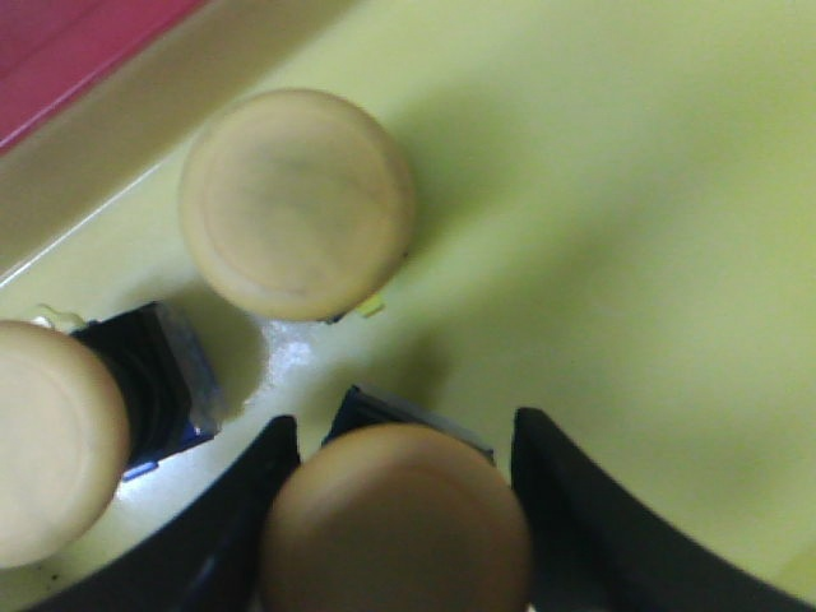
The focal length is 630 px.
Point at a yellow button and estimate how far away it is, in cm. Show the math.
Location: (64, 417)
Edges: (64, 334), (64, 545)
Size in pixels = 545 - 334 = 211 px
Actual size ≈ 3.3 cm
Depth = focal length × actual size / size in pixels = 630 × 3.3 / 211 = 9.9 cm
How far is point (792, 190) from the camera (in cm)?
18.1
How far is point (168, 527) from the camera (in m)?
0.075
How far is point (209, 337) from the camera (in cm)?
17.4
